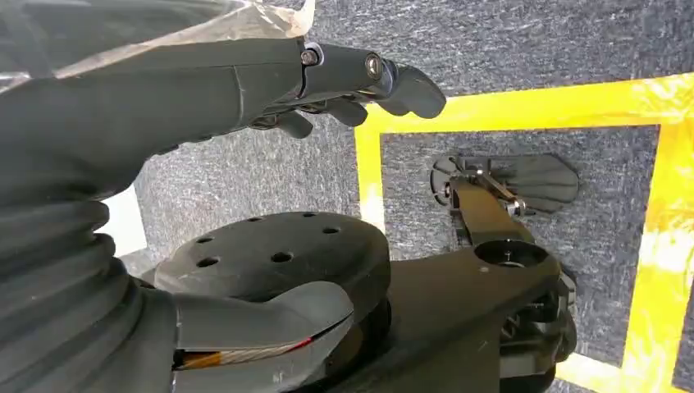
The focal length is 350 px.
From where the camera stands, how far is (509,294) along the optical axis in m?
0.199

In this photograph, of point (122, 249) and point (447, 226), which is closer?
point (447, 226)

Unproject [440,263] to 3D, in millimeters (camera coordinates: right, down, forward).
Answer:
(65, 47, 245)

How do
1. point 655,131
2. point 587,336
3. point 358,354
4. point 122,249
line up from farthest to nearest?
point 122,249, point 587,336, point 655,131, point 358,354

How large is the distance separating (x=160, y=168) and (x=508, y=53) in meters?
1.345

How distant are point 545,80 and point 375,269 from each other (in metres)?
0.537

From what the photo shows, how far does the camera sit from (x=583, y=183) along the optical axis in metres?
0.547

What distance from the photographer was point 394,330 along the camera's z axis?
17.4cm

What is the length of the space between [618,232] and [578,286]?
116mm

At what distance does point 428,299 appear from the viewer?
0.199 metres

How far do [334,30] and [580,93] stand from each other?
490mm

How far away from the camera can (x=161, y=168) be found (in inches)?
56.19

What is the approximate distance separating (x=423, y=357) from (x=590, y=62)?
54.4 cm

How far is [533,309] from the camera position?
22.0 centimetres

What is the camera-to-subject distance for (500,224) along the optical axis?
32.5 centimetres

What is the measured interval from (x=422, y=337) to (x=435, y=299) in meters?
0.036

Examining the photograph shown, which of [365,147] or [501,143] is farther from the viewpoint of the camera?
[365,147]

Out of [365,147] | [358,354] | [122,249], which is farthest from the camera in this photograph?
[122,249]

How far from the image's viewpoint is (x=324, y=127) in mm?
853

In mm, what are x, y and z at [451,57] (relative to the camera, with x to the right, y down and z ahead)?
(187, -249, 622)

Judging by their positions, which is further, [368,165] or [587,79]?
[368,165]

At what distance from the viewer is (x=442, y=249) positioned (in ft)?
2.418

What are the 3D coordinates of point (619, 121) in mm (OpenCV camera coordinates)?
(398, -110, 500)
